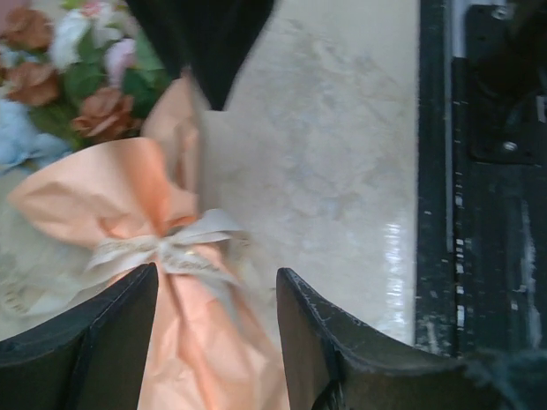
- In the camera image, if the gripper moves a little to the right, is it moving away from or toward the rust bloom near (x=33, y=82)?
- Away from
- Reading the photo left to right like a line of English text, do you come to the rust bloom before or after the photo's centre?
- Before
